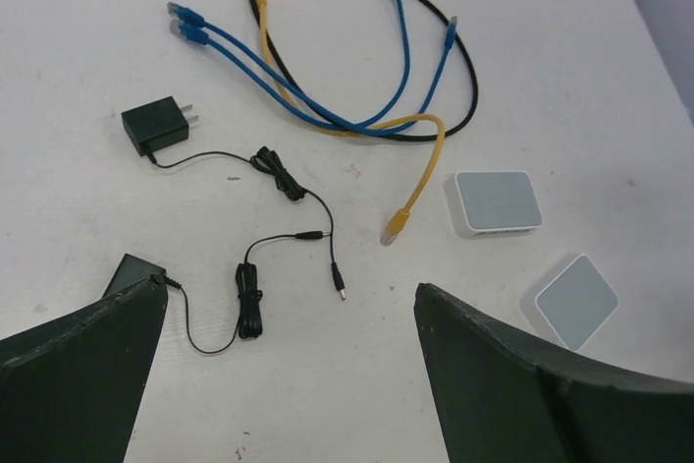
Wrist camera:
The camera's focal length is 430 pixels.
Taking the small barrel plug @ x=340, y=285 as the fixed target, in which direction, right or left, must the black wall adapter @ x=156, y=124 travel within the frame?
Right
Quick check: is the black wall adapter @ x=156, y=124 too wide for fingers that open to 3 centimeters? (Y/N)
Y
For moving the black wall adapter @ x=156, y=124 to the small barrel plug @ x=340, y=285, state the direction in the image: up or down.
Down
